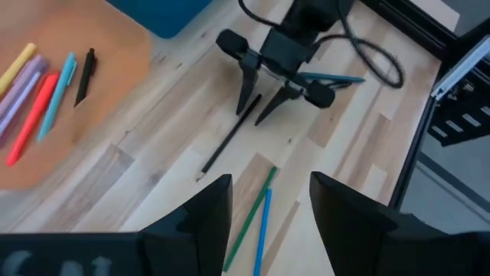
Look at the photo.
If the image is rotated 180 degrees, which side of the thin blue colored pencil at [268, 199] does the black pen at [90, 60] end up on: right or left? Right
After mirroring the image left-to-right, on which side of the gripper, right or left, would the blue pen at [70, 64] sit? Right
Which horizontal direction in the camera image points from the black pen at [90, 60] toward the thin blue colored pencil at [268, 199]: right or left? Right
